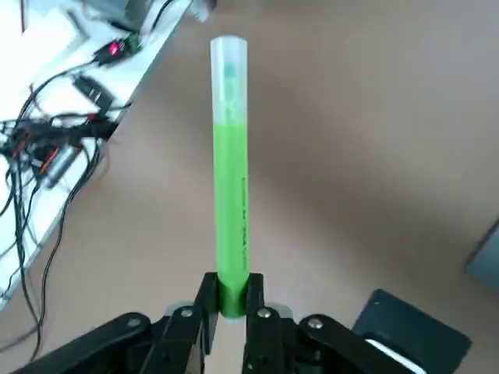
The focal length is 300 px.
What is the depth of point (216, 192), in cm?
13.9
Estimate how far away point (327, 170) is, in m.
0.494
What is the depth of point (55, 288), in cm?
57.2
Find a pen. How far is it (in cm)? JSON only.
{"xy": [231, 164], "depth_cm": 13.3}
